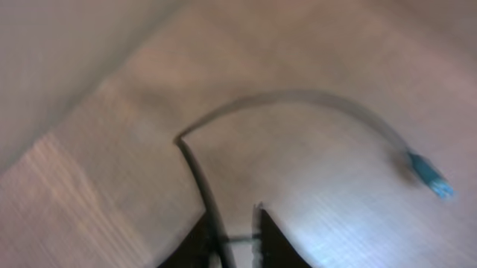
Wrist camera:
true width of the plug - 17 millimeters
